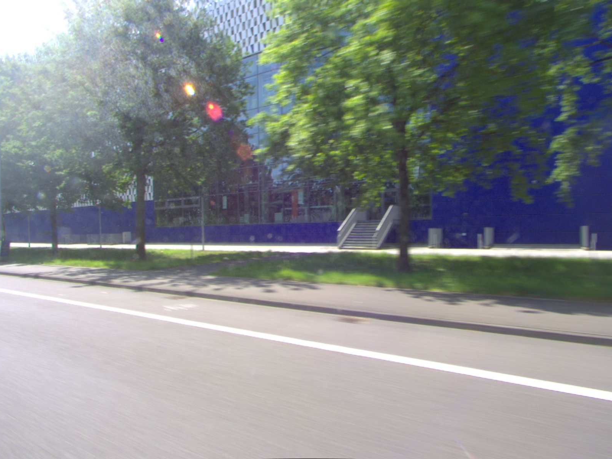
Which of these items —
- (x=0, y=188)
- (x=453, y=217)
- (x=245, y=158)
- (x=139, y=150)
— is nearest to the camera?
(x=139, y=150)

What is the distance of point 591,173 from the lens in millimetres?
21580

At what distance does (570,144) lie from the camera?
14973 millimetres

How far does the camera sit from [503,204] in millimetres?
24017

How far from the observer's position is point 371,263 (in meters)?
16.5

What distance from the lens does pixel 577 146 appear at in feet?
44.3

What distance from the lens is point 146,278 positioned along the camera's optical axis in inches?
491

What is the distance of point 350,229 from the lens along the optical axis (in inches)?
1051

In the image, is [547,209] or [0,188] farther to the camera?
[0,188]

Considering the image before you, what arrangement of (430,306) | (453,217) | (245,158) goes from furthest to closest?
(453,217)
(245,158)
(430,306)

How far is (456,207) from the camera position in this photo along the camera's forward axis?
25.6 meters

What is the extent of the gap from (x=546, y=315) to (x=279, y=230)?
27997mm

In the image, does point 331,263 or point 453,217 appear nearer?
point 331,263

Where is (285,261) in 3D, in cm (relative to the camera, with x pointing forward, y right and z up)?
(1701, -93, -138)

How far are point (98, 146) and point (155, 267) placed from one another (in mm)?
10529

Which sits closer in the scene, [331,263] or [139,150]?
[331,263]

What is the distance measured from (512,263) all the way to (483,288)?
7426 millimetres

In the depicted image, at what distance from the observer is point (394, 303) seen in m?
7.72

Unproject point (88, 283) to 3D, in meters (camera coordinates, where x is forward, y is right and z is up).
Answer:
(12.50, -7.25, -1.73)

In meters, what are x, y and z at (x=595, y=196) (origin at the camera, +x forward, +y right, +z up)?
(21.49, 16.61, 1.84)

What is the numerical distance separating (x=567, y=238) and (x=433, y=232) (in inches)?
300

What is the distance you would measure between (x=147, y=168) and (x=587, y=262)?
22192mm

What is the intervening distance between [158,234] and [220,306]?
37624mm
